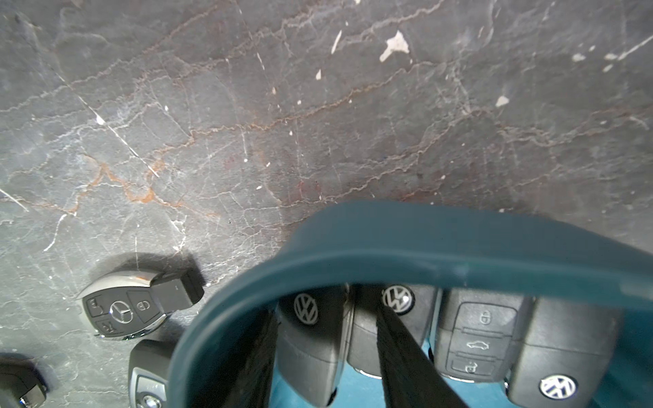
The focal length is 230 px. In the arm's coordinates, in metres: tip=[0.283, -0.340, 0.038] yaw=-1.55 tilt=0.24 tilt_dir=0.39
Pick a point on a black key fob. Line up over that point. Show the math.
Black key fob: at (305, 335)
Where the gripper would land: (325, 324)
Offset right in the picture ≈ -0.008 m
Offset up in the picture ≈ -0.004 m
Picture right, in the arm's axes = (cos(yaw), sin(yaw)) = (cos(-1.55), sin(-1.55)) = (0.021, -1.000)
Picture up, in the arm's axes = (-sin(yaw), cos(yaw)) = (1.000, 0.021)
Move = offset right × picture right + offset up × picture up = -0.008 × (0.021, -1.000) + (-0.004) × (1.000, 0.021) = (-0.004, 0.008) m
New position = tip + move = (0.283, -0.340) + (-0.004, 0.008) = (0.279, -0.332) m
Length of the move = √((-0.004)² + 0.008²) = 0.009 m
Lined up to begin with (within 0.02 m)? 0.009 < 0.02, so yes
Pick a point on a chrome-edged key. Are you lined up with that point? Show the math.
Chrome-edged key: at (121, 313)
Where the gripper would land: (325, 324)
Offset right in the picture ≈ -0.109 m
Offset up in the picture ≈ -0.013 m (measured in the arm's xy plane; from this camera angle, the point appears above the landing spot)
Picture right, in the arm's axes = (cos(yaw), sin(yaw)) = (cos(-1.55), sin(-1.55)) = (0.021, -1.000)
Picture up, in the arm's axes = (-sin(yaw), cos(yaw)) = (1.000, 0.021)
Move = offset right × picture right + offset up × picture up = -0.109 × (0.021, -1.000) + (-0.013) × (1.000, 0.021) = (-0.015, 0.109) m
New position = tip + move = (0.283, -0.340) + (-0.015, 0.109) = (0.268, -0.231) m
Length of the move = √((-0.015)² + 0.109²) = 0.110 m
Lined up (within 0.02 m)? 0.110 ≥ 0.02, so no
